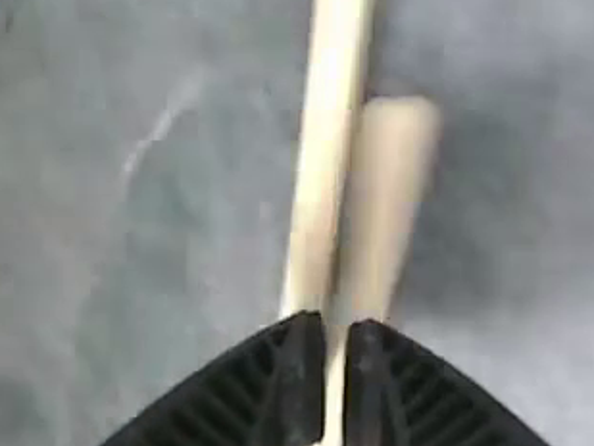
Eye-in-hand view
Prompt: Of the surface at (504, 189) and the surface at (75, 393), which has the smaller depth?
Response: the surface at (504, 189)

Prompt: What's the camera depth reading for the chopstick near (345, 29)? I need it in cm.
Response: 10.2 centimeters

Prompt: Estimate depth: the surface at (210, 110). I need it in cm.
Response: 11.3 centimeters

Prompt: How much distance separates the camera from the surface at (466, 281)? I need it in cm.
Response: 12.4 centimeters

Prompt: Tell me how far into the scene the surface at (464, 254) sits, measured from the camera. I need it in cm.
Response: 12.1 centimeters

